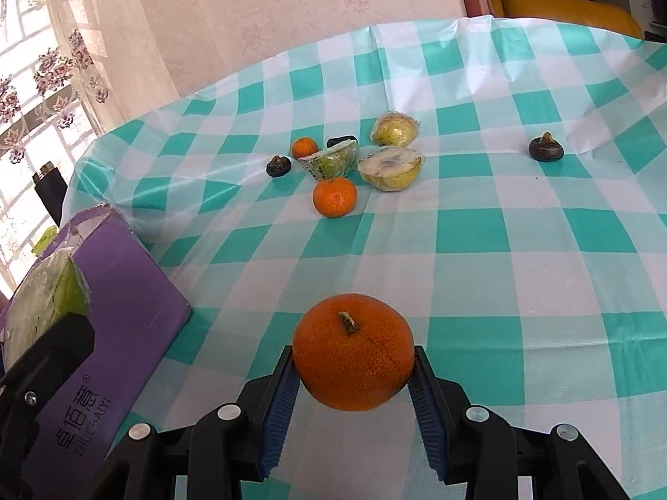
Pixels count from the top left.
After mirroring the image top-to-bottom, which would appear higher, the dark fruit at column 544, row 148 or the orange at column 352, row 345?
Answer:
the orange
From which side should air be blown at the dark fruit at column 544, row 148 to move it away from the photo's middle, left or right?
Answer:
left
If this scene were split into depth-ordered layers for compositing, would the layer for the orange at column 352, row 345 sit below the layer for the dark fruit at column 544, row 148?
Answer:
no
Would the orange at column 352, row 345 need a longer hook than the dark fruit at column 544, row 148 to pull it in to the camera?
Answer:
no
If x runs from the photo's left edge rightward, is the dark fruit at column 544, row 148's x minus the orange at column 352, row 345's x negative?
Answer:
no
